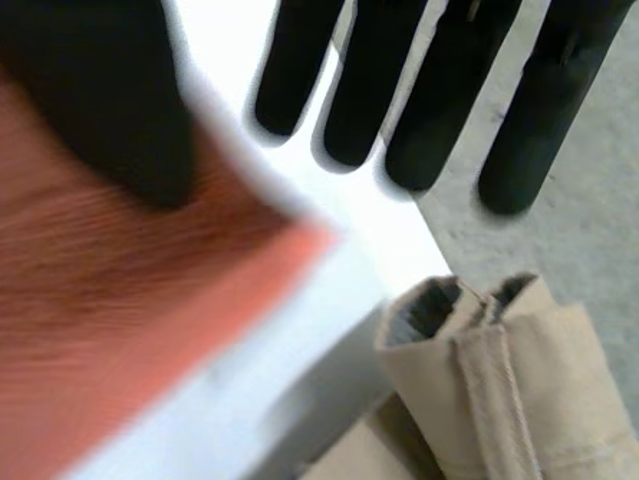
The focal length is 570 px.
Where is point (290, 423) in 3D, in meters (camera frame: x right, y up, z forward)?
(-0.012, -0.075, 0.235)

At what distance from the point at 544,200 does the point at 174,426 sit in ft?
1.413

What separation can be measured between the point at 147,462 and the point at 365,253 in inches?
9.34

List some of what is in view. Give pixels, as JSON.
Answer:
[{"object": "beige garment", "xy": [511, 460]}]

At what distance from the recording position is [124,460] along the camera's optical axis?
0.164 meters

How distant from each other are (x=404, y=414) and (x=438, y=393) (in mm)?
32

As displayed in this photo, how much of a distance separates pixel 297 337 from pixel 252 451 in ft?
0.225

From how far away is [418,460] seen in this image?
0.181m

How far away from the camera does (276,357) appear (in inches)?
9.73

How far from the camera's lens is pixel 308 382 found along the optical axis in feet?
0.849

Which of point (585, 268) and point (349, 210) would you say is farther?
point (585, 268)

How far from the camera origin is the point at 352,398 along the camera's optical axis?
0.285m

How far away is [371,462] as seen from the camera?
16.9cm

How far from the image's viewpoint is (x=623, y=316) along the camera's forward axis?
52.0 centimetres

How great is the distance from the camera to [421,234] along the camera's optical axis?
52.8 cm

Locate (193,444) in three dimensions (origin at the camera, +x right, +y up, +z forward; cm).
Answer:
(-4.2, -6.8, 18.8)

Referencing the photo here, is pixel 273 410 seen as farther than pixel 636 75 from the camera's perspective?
No

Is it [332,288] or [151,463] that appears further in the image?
[332,288]
